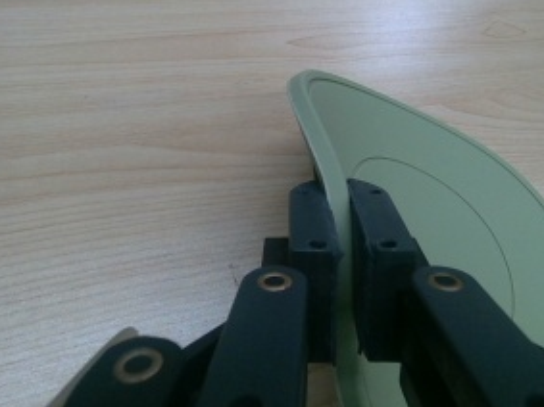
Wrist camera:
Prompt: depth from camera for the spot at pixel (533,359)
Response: 53 mm

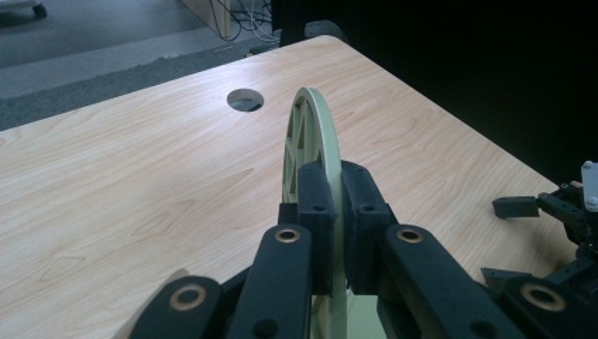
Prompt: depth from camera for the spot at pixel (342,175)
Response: 99 mm

